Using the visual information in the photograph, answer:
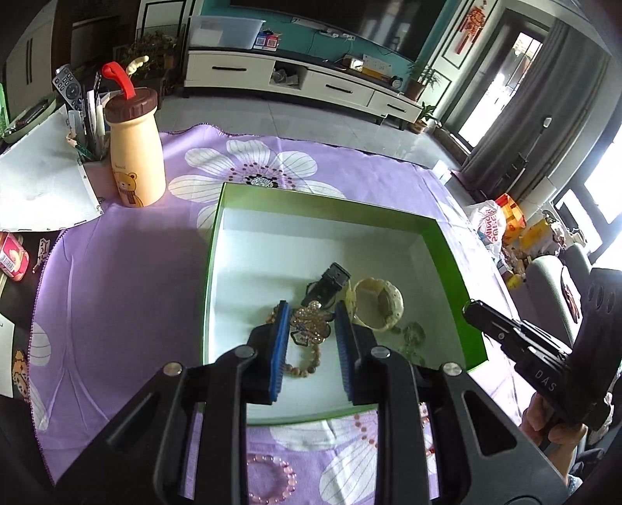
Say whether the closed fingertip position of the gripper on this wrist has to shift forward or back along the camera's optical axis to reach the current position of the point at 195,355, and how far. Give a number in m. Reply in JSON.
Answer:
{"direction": "forward", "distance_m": 0.051}

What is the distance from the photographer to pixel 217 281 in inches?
9.06

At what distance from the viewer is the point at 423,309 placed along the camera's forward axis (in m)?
0.291

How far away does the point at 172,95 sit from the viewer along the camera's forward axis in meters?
1.276

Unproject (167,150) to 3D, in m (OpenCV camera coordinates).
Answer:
(-0.233, -0.155, 0.315)

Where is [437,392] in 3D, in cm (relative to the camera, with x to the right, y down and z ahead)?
(4.4, 5.2, 6.4)

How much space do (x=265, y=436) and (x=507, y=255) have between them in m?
1.538

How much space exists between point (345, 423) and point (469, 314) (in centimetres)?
15.3

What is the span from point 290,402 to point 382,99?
2149mm

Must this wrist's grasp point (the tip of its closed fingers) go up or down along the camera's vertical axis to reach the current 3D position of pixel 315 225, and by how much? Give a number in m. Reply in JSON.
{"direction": "up", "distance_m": 0.059}

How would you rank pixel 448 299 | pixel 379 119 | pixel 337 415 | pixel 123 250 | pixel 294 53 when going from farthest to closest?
pixel 379 119
pixel 294 53
pixel 448 299
pixel 123 250
pixel 337 415

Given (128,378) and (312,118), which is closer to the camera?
(128,378)

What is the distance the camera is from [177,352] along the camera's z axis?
0.578 ft

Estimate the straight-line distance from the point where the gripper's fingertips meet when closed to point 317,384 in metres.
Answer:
0.120

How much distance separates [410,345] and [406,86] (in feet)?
8.102

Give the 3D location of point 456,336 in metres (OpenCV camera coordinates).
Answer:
(0.179, 0.112, 0.239)

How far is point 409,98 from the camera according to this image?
188.3 cm

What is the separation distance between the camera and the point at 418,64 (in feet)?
5.381

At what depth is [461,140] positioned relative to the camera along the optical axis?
2337mm

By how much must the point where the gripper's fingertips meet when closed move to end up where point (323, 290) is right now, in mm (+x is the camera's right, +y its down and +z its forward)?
(11, 2, 67)

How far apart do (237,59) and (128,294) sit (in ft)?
5.376

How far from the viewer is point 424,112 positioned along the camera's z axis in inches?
81.53

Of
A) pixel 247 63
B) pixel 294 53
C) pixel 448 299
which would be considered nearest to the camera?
pixel 448 299

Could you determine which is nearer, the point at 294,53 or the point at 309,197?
the point at 309,197

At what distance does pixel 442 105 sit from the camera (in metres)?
2.116

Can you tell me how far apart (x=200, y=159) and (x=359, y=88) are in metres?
1.768

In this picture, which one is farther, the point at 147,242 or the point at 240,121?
the point at 240,121
